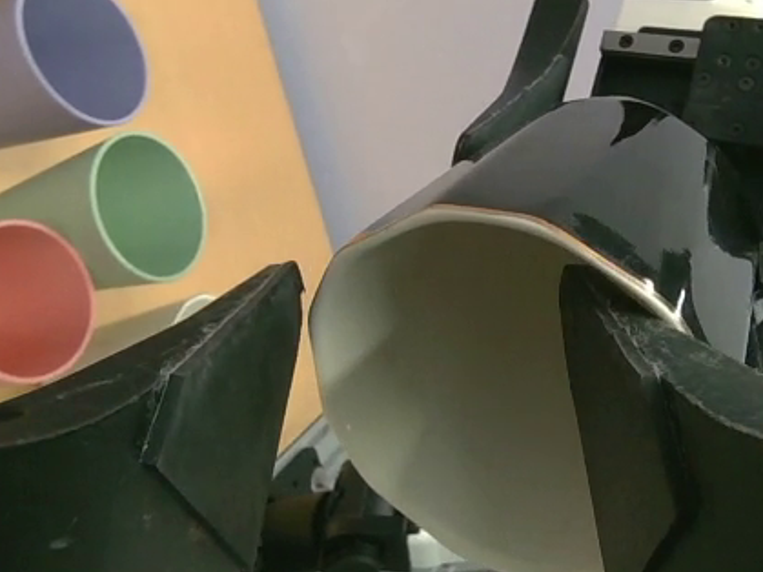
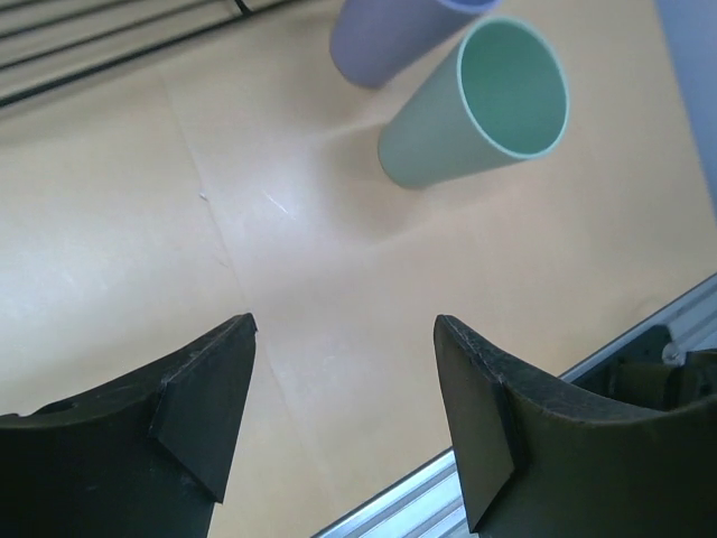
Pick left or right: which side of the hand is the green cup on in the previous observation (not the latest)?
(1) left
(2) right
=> 1
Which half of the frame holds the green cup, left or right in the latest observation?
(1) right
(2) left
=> 1
